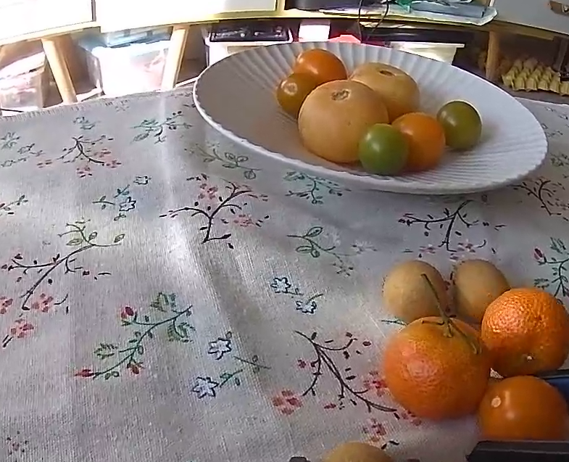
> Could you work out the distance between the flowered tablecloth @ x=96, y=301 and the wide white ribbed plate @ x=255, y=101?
17.0 cm.
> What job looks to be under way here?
Probably moving fruit to or from a plate
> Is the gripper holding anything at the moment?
No, it doesn't appear to be holding anything.
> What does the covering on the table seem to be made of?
It seems to be made of woven fabric.
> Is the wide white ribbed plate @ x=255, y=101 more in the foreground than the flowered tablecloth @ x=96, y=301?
No.
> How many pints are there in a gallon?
Eight pints
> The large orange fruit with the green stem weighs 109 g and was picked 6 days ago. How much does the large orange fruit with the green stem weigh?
It weighs 109 g.
